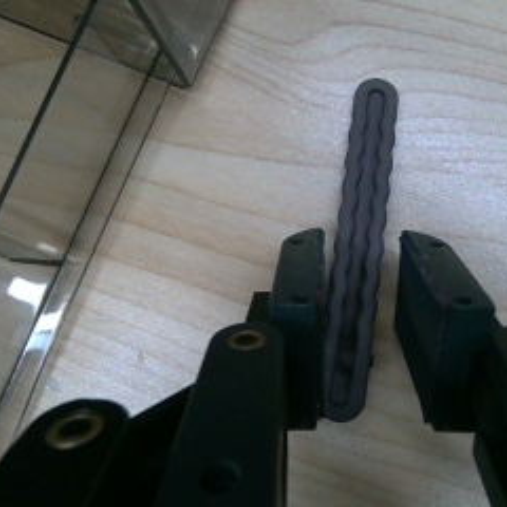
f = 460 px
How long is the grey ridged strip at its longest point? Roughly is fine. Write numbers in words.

Eighty-three millimetres.

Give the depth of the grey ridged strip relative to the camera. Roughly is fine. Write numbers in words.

Ninety-one millimetres.

